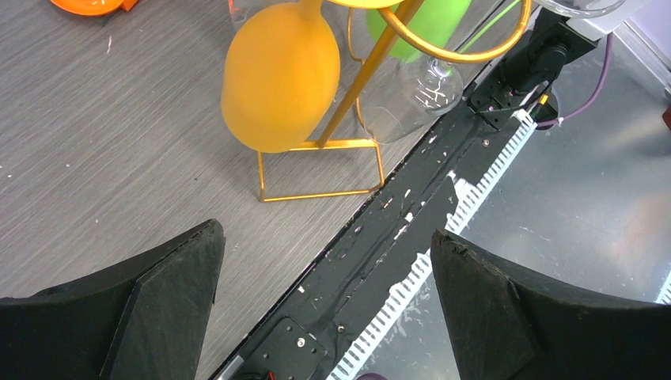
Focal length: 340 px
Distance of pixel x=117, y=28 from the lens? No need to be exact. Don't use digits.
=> Four hundred thirty millimetres
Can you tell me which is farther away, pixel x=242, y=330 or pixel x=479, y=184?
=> Pixel x=479, y=184
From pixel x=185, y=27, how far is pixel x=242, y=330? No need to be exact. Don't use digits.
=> Three hundred ninety-seven millimetres
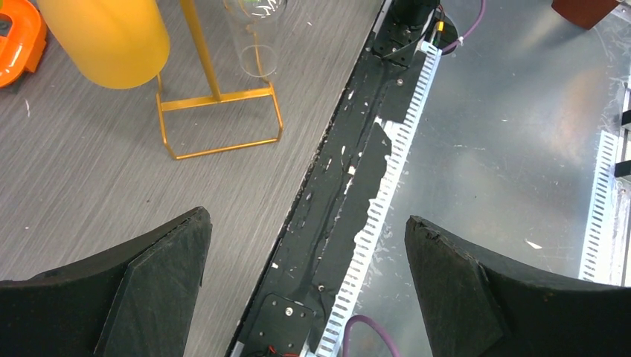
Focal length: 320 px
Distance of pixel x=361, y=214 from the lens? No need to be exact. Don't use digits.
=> Four hundred seventy-two millimetres
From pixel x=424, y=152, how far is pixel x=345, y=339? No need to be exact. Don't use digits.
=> Three hundred three millimetres
